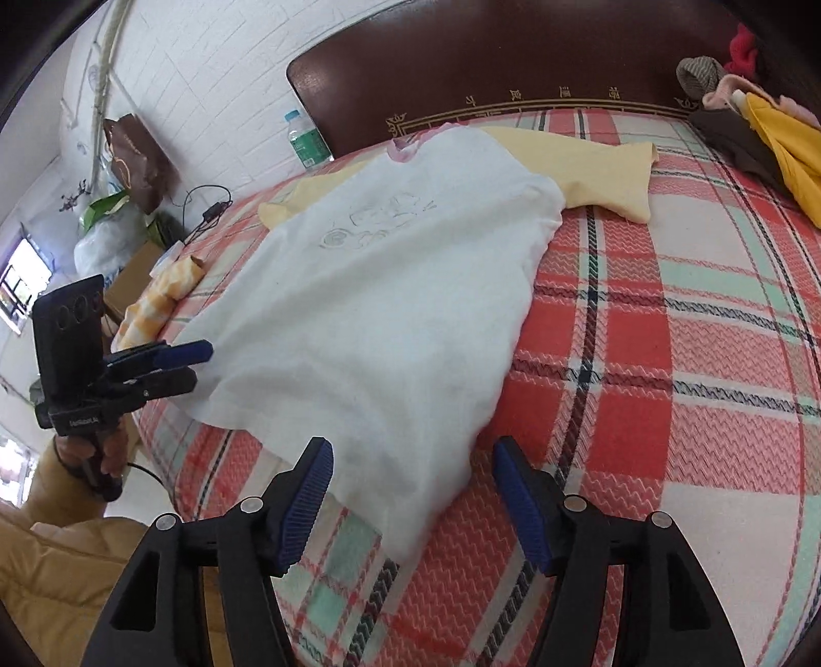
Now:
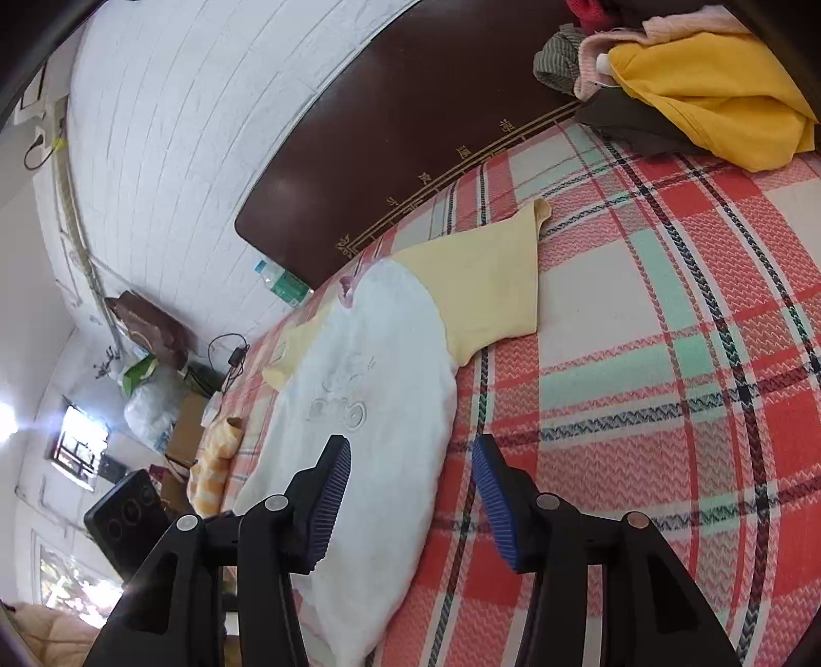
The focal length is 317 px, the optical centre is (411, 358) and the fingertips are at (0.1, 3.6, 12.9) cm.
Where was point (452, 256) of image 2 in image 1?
[551, 146]
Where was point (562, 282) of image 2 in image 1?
[669, 205]
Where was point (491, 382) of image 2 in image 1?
[602, 248]
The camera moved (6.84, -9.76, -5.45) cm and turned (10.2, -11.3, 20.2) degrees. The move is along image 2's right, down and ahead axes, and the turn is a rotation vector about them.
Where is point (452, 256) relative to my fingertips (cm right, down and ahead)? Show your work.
Same point in image 1: (551, 146)
Lens distortion: too large to triangulate
Depth by eye ≈ 27.7 cm
Right of the camera ≈ 3.7 cm
Down from the camera ≈ -9.3 cm
From the fingertips = (right, down, depth) − fingertips = (3.7, -9.3, 27.7) − (0.1, 3.6, 12.9) = (3.6, -12.9, 14.8) cm
Would closing now pinch that exact spot? no
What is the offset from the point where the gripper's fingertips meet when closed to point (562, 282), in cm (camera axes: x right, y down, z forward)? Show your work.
Same point in image 1: (669, 205)
Lens distortion: too large to triangulate
Depth by eye ≈ 19.3 cm
Right of the camera ≈ 10.2 cm
Down from the camera ≈ -5.2 cm
From the fingertips = (right, down, depth) − fingertips = (10.2, -5.2, 19.3) − (0.1, 3.6, 12.9) = (10.1, -8.8, 6.4) cm
Would closing now pinch that exact spot? no
